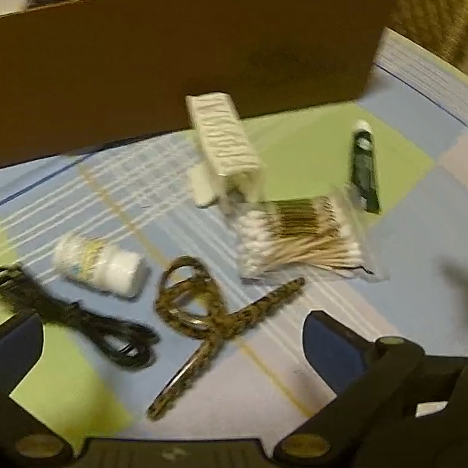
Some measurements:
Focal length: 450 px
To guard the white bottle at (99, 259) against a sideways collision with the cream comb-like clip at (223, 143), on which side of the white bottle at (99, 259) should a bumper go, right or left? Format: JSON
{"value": "right"}

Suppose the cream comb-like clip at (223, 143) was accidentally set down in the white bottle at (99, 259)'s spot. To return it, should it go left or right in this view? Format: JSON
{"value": "right"}

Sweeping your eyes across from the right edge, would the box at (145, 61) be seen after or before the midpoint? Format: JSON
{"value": "after"}

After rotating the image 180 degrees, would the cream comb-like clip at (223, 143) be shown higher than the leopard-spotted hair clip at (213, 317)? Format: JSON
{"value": "no"}

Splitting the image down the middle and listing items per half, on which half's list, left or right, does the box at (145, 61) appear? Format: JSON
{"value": "left"}

